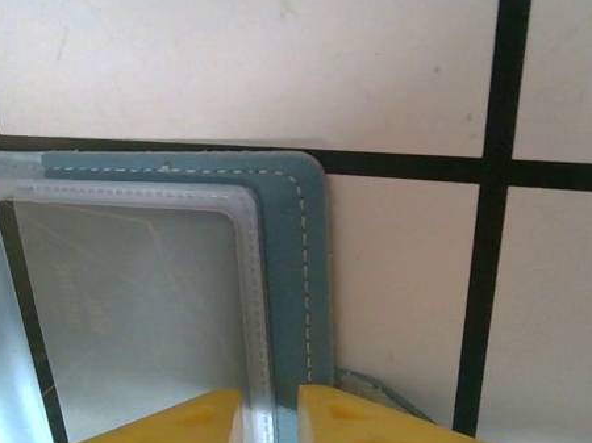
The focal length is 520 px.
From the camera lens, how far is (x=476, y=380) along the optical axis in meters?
0.090

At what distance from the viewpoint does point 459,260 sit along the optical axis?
0.083 meters

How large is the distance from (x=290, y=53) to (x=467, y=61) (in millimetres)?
26

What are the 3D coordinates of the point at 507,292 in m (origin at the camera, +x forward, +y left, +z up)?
(0.083, -0.033, -0.011)

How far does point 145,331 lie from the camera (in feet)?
0.332

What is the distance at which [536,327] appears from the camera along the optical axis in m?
0.083

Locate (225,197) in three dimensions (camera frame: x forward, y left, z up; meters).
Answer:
(0.087, 0.012, 0.004)

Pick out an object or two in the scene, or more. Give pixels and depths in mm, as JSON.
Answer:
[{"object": "credit card", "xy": [134, 299], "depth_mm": 99}]

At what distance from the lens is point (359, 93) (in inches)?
3.13

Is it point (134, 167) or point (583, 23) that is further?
point (134, 167)

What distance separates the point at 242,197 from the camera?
86 millimetres

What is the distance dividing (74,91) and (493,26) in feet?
0.241

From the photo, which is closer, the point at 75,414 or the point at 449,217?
the point at 449,217

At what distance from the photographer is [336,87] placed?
0.080 m

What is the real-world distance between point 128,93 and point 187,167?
0.71 inches

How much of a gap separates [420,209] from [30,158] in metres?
0.078

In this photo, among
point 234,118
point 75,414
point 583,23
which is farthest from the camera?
point 75,414

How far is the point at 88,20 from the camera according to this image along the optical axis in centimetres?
9.0
